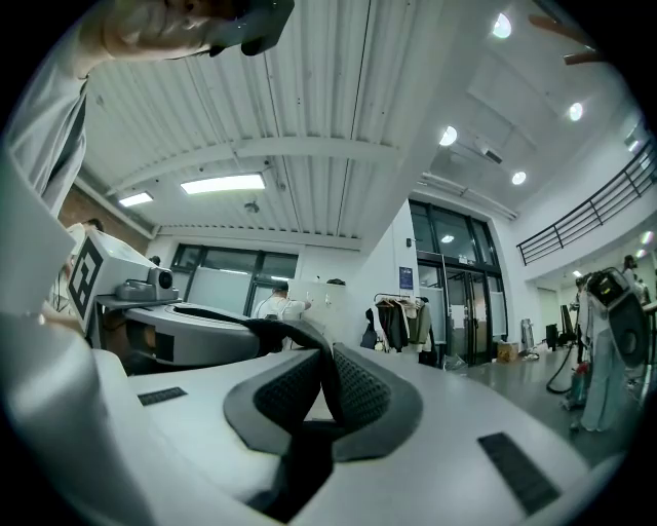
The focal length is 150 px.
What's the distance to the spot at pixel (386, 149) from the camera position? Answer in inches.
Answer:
~54.9 in
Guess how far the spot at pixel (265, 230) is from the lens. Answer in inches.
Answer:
~129.7 in
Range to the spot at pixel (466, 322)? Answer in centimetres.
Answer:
~373.0 cm
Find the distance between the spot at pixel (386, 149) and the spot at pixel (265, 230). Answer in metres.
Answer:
~2.842 m
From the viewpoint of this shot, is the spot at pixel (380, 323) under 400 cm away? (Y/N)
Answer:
Y
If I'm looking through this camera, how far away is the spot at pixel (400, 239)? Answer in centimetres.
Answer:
~373.5 cm
